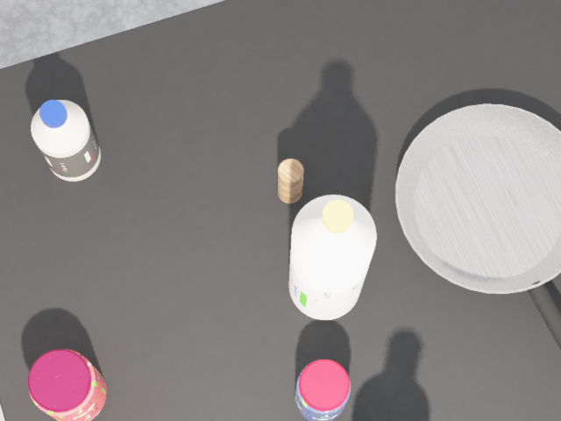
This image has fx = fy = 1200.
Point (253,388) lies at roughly 143 cm from the camera.
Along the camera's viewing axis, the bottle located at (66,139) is 139 cm out.
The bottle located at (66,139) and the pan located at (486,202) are 52 cm apart.
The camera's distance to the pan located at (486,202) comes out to 149 cm.
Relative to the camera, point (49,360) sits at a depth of 132 cm.
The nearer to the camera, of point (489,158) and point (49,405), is point (49,405).
